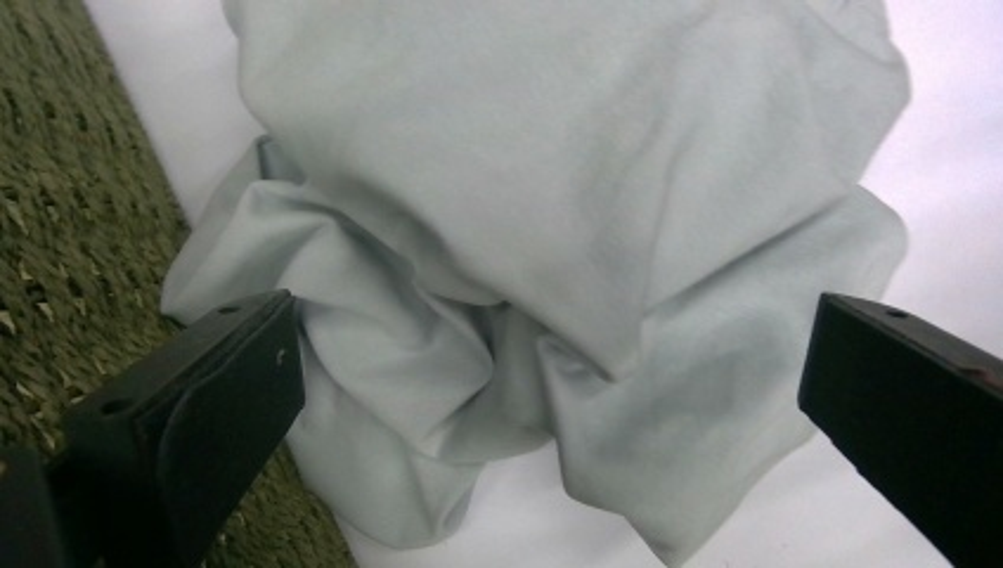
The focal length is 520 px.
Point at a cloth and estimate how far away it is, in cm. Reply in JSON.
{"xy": [568, 178], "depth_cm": 12.2}
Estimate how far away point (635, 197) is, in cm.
12.2
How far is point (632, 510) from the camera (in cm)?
14.3
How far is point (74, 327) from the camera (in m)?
0.123
